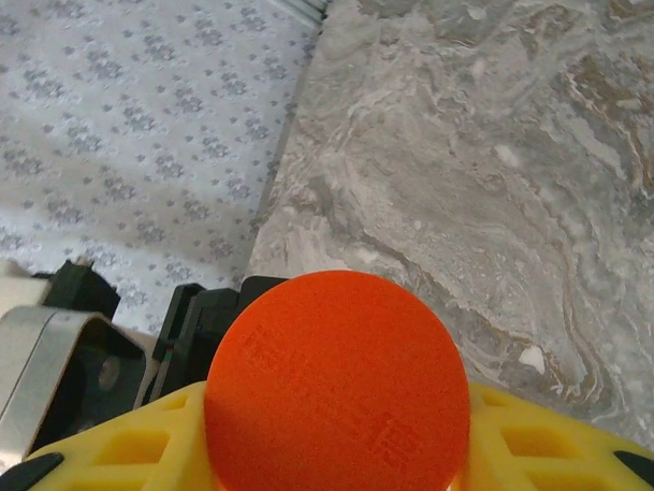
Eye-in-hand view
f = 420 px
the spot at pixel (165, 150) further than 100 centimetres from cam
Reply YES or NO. NO
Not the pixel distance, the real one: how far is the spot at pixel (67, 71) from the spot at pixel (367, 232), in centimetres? 49.9 centimetres
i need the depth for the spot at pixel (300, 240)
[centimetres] 63.2 centimetres
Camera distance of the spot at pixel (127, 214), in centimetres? 69.6 centimetres
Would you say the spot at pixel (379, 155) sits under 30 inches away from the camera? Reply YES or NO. YES
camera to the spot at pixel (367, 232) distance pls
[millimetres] 512 millimetres
